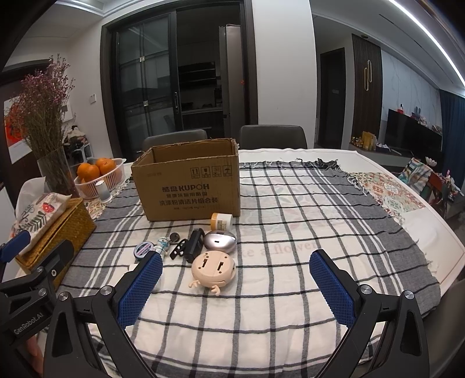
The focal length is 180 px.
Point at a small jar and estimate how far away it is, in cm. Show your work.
Pixel: (221, 220)
Edge pixels: (210, 221), (231, 223)
Span in the image = sqrt((231 - 210)^2 + (223 - 221)^2) = 21 px
True span: about 4.1 cm
Distance from the camera = focal length * true span / span in the image = 180 * 4.1 / 21 = 35.1 cm
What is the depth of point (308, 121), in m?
1.533
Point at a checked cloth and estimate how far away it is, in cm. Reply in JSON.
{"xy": [291, 221], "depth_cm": 39.3}
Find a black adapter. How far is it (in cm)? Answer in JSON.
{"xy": [194, 246], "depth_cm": 30.9}
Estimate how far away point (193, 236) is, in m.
0.331
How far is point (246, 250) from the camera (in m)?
0.330
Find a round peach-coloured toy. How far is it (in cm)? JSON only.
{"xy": [214, 267], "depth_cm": 25.9}
